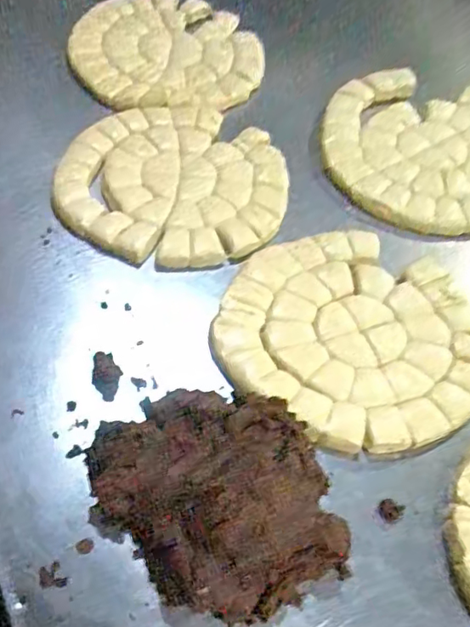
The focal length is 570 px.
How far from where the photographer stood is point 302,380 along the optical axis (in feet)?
2.303

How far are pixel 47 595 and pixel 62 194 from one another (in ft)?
1.812

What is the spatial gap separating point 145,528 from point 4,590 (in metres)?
0.157

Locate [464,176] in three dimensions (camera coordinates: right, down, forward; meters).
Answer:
(0.343, -0.200, 0.982)

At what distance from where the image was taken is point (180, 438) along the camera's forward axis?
58.6 centimetres

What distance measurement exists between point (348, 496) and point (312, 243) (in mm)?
361

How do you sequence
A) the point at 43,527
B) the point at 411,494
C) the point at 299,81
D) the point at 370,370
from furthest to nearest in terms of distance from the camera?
the point at 299,81 > the point at 370,370 > the point at 411,494 > the point at 43,527

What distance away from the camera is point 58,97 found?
3.363 ft

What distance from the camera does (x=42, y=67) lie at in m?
1.030

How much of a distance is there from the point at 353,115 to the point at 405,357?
458mm

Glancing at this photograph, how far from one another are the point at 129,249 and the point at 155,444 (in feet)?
1.042

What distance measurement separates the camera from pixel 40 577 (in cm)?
52.4

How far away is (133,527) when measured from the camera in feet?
1.831

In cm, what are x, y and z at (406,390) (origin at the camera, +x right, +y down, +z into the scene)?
(20.5, 9.9, 72.6)

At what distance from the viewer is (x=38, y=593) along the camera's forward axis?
515 mm

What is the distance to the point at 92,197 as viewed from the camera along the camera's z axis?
0.839 metres

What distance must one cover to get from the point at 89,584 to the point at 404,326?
0.509 m

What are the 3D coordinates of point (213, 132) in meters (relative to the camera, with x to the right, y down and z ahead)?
(-0.041, -0.283, 0.970)

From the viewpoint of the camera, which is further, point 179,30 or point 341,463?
point 179,30

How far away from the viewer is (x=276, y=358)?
72.0 cm

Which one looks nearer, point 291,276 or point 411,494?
point 411,494

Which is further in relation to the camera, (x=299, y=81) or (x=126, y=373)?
(x=299, y=81)

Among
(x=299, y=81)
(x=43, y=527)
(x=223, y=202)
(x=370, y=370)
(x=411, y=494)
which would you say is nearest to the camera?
(x=43, y=527)
